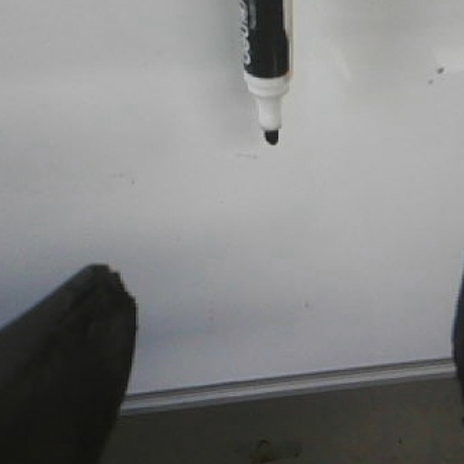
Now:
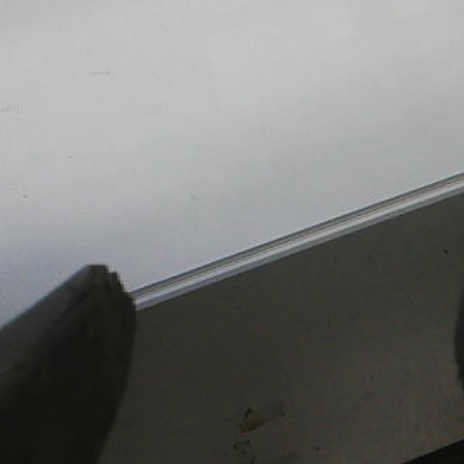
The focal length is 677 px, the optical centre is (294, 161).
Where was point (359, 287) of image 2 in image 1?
hidden
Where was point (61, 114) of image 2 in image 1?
[186, 190]
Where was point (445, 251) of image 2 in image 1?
out of view
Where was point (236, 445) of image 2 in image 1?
out of view
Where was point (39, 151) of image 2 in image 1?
[147, 225]
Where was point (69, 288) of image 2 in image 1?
on the gripper
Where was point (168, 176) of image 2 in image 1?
[287, 275]
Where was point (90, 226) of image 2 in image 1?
[180, 310]
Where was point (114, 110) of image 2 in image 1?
[250, 196]
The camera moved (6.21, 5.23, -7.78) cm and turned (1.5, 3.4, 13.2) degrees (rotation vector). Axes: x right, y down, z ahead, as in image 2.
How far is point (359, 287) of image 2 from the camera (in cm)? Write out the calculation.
In image 1: hidden, so can't triangulate
Estimated depth ≈ 109.9 cm
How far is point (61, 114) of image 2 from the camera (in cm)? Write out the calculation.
In image 1: (186, 190)
Lens distortion: small
Without the rotation = (186, 190) rotated by (-1.5, -3.4, -13.2) degrees = (156, 237)
Shift in y = 237 - 114 = 123 px
Pixels from centre = 237 - 161 = 76 px
Depth = (focal length × move down - pixels from centre × move ahead) / shift = (677 × 5.23 - 76 × (-7.78)) / 123 = (3540.71 - (-591.28)) / 123 = 4131.99 / 123 = 33.6 cm
